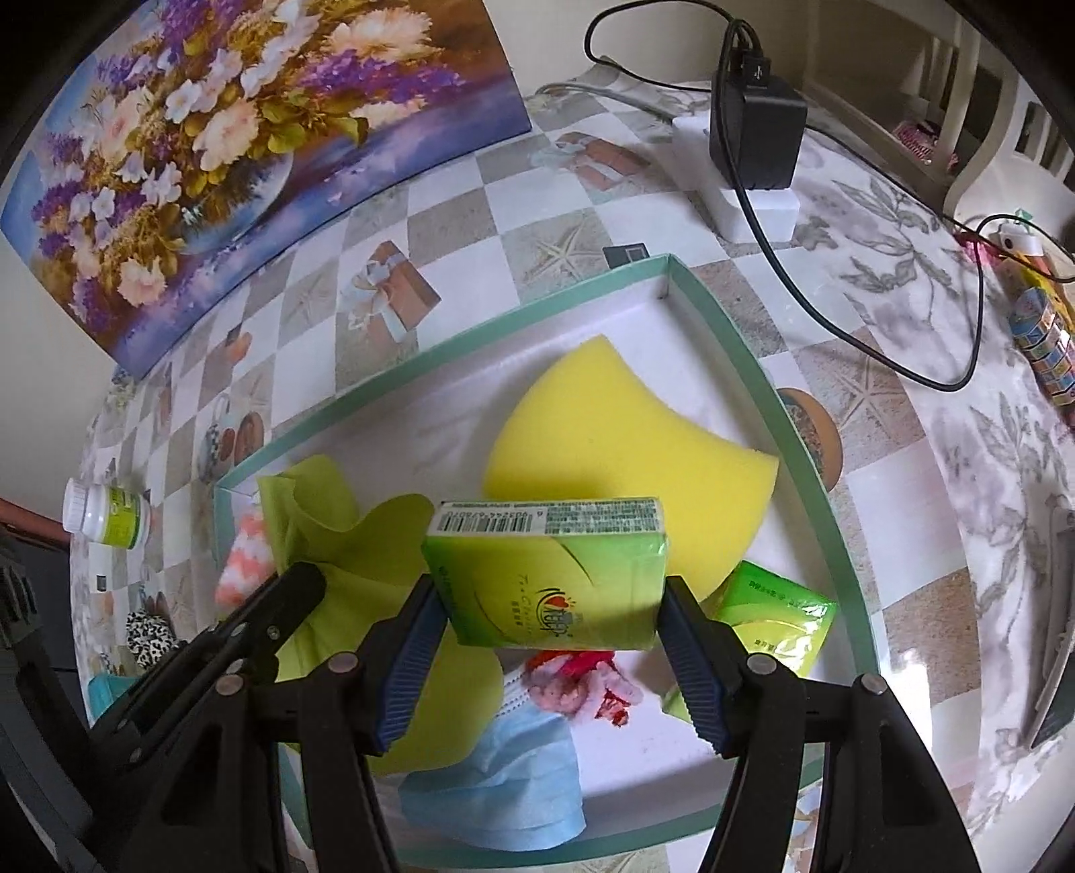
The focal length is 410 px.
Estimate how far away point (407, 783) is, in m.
0.127
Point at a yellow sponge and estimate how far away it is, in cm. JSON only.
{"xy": [632, 444], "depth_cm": 14.4}
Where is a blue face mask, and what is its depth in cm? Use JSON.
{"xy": [511, 786], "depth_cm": 12.2}
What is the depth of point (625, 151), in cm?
23.0
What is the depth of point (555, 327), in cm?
19.1
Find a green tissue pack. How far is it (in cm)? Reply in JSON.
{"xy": [551, 578], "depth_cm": 10.4}
